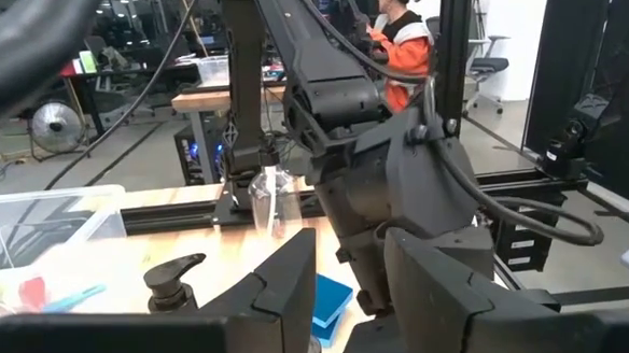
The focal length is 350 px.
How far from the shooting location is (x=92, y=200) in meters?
0.475

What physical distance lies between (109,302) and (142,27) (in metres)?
4.662

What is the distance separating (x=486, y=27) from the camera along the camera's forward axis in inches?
143.40

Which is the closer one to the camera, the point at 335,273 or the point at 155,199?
the point at 335,273

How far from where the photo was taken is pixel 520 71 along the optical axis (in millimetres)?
3502

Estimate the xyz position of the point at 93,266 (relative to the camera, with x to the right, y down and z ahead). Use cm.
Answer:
(-26.3, 10.7, 41.3)

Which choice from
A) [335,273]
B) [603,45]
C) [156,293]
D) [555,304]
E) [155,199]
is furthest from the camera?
[603,45]

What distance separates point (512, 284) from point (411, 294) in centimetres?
44.3

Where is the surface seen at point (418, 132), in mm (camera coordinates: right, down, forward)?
(62, -26, 207)

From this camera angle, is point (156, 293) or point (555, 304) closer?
point (156, 293)

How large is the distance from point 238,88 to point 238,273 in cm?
27.3

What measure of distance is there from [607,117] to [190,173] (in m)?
2.333

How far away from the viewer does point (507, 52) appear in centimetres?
353.2

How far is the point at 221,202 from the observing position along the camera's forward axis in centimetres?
68.0

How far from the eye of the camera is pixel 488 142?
3138 mm

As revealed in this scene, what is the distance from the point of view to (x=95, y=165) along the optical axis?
10.934 ft

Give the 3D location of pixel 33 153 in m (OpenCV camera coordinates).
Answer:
(-2.825, -0.233, 3.538)

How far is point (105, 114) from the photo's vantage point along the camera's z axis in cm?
400.3

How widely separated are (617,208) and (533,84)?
3.528 feet

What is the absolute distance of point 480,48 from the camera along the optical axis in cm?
368.6

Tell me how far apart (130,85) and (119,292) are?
181.31 inches

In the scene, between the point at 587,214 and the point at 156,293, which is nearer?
the point at 156,293

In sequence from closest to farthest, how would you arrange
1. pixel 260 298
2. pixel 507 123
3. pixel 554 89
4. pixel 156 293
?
pixel 260 298 → pixel 156 293 → pixel 554 89 → pixel 507 123
